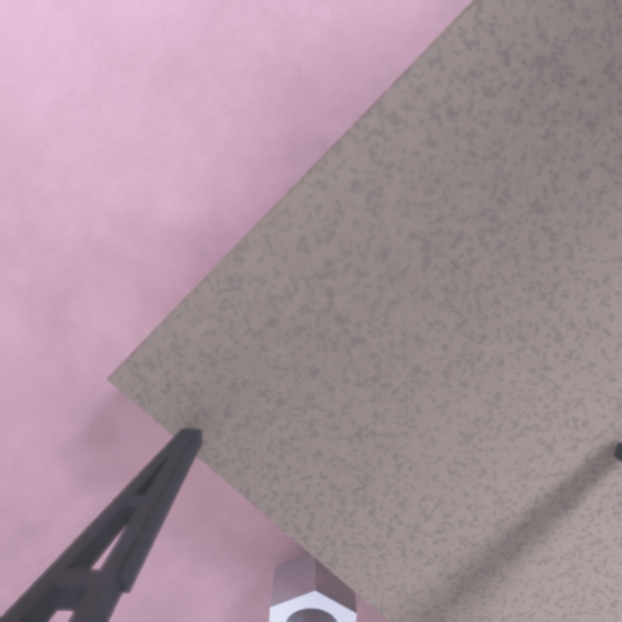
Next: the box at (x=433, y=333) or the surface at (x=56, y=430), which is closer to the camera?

box at (x=433, y=333)

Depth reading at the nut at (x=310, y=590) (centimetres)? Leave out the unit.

13.3

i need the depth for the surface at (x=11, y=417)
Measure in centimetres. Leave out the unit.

13.7

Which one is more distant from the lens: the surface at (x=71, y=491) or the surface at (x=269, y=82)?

surface at (x=71, y=491)

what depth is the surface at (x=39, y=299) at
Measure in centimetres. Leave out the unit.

12.6

